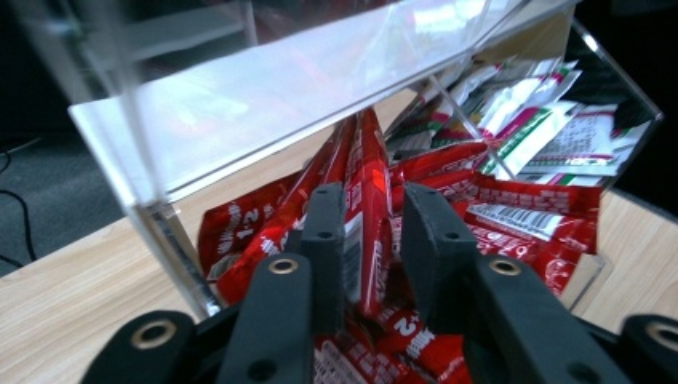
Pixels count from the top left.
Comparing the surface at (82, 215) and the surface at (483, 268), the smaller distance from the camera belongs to the surface at (483, 268).
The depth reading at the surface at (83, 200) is 130.9 cm.
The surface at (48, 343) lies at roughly 30.9 cm from the camera.
